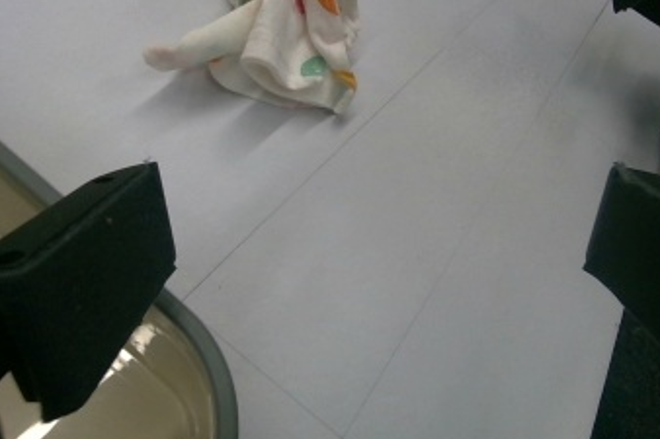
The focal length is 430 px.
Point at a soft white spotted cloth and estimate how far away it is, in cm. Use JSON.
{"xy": [274, 47], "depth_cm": 21.5}
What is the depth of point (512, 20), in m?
0.392
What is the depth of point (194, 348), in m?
0.101
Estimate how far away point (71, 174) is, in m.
0.202
